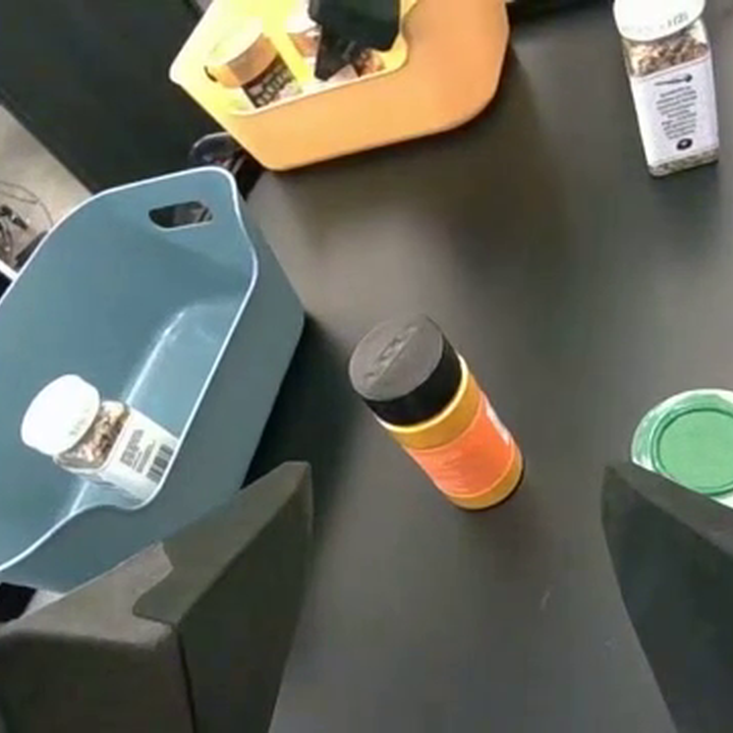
If the green-lidded spice jar at (x=707, y=438) tows the white-lidded spice jar at (x=100, y=438) behind it, which way is the pair heading in the image, left or right? right
If the white-lidded spice jar at (x=100, y=438) is pushed straight away from the black lid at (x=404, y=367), which way does the white-lidded spice jar at (x=100, y=438) slide in the image, right or left? left
Judging sizes from this photo as if everything were the same distance away, would you overestimate or underestimate the size of the green-lidded spice jar at (x=707, y=438) relative to the white-lidded spice jar at (x=100, y=438)? overestimate
Which direction, left or right, should a viewer glance to move from the black lid over to the green-lidded spice jar at (x=707, y=438) in this picture? right
